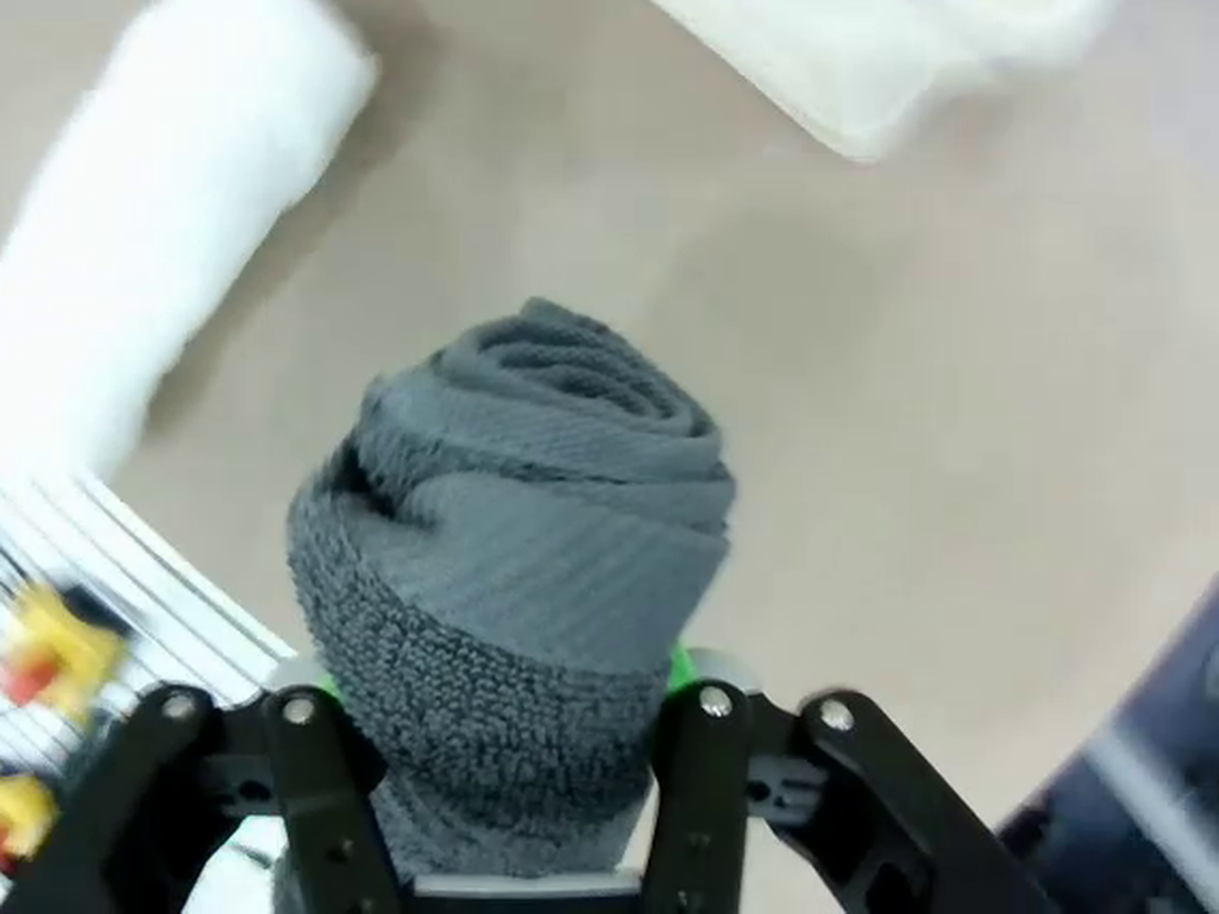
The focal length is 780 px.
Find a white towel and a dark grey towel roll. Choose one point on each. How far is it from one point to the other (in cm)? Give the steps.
White towel: at (224, 104), depth ≈ 22.0 cm
Dark grey towel roll: at (511, 539), depth ≈ 10.1 cm
Difference across the image ≈ 14.9 cm
Depth difference = 22.0 - 10.1 = 11.9 cm
Straight-line distance = sqrt(difference across the image^2 + depth difference^2) = sqrt(14.9^2 + 11.9^2) = 19.1 cm
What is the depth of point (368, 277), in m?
0.300
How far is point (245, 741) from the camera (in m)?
0.098
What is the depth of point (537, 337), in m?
0.130
